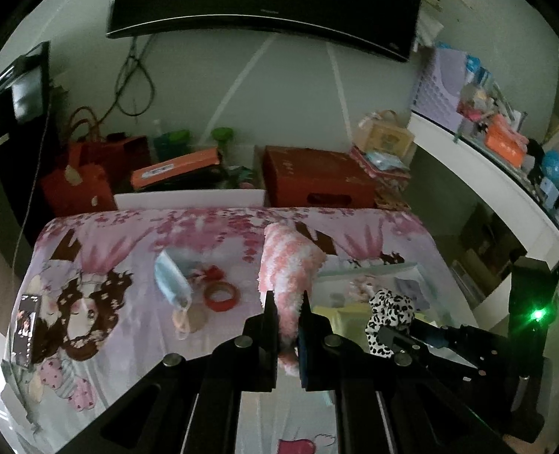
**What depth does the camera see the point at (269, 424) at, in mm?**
Approximately 219 mm.

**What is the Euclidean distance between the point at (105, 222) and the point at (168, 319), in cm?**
Best guess: 33.0 cm.

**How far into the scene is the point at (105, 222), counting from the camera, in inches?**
That's 17.7 in.

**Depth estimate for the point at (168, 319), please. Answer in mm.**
It's roughly 314 mm from the lens.

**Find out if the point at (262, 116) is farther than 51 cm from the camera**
yes

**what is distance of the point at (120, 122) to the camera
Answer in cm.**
The camera is 59.2 cm from the point at (120, 122).

